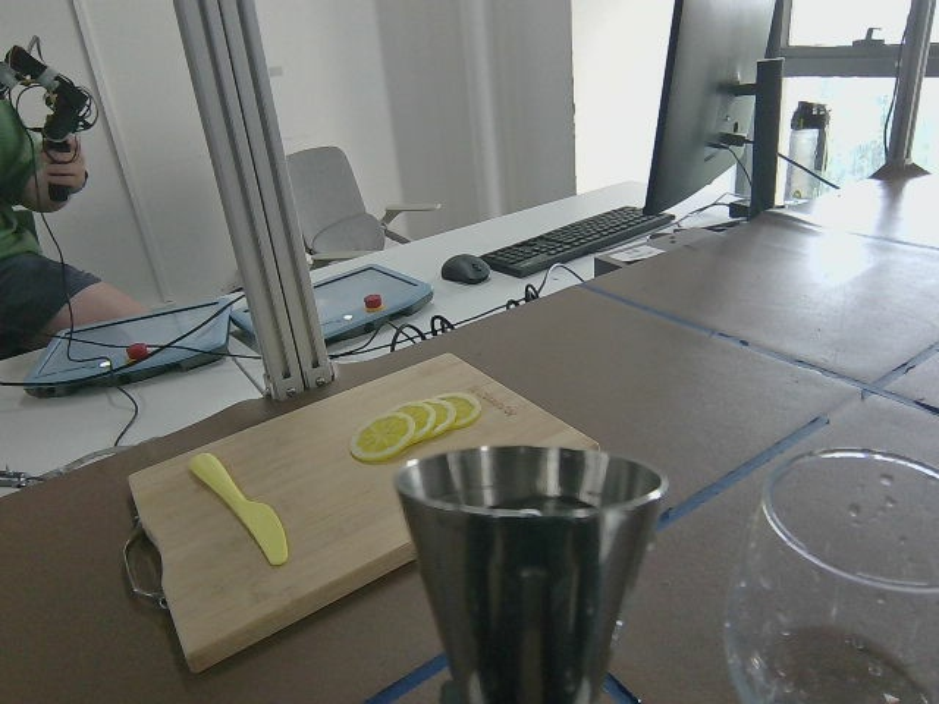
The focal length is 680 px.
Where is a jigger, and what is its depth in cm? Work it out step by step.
Pixel: (530, 536)
Opposite edges: (421, 574), (636, 574)
Span in pixels = 636 - 421 = 215 px
Physical span ≈ 5.6 cm
Distance = focal length × physical span / span in pixels = 680 × 5.6 / 215 = 17.7 cm
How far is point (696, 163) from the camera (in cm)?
114.1
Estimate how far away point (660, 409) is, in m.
0.621
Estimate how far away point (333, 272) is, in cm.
136.0
